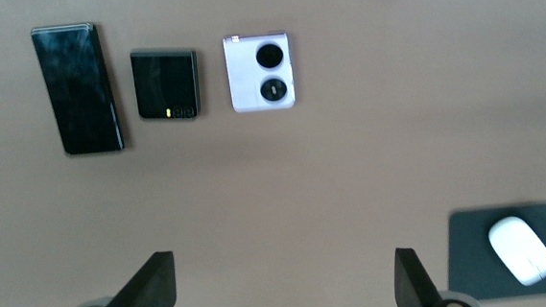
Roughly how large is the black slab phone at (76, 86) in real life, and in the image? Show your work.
Actual size ≈ 15.3 cm
Edge pixels: (62, 26), (93, 152)
Size in the image = √((93 − 62)² + (152 − 26)²) = 130 px
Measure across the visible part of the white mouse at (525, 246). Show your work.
Actual size ≈ 5.7 cm
Edge pixels: (503, 263), (537, 237)
Size in the image = √((537 − 503)² + (263 − 237)²) = 43 px
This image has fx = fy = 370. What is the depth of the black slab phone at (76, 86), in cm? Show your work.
Depth = focal length × actual size / size in the image = 370 × 15.3 / 130 = 43.5 cm
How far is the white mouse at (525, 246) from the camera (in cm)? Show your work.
Depth = focal length × actual size / size in the image = 370 × 5.7 / 43 = 49.0 cm
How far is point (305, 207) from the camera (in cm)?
50.0
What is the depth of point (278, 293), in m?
0.540
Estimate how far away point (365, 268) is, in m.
0.531
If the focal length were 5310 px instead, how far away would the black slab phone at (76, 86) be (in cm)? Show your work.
Depth = focal length × actual size / size in the image = 5310 × 15.3 / 130 = 624.9 cm
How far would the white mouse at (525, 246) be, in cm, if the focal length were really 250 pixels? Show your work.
Depth = focal length × actual size / size in the image = 250 × 5.7 / 43 = 33.1 cm
